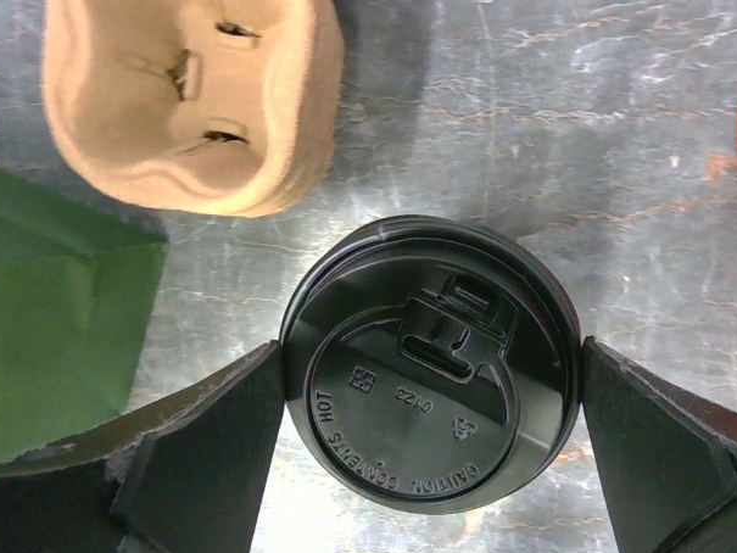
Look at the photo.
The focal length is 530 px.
is the gripper right of the green paper bag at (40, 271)
(yes/no) Answer: Yes.
From the fingertips, how far forward (along the gripper axis) is the green paper bag? Answer: Roughly 2.2 inches.
From the wrist camera view, how far is the black lid from the fingertips? Answer: Roughly 0.6 inches.
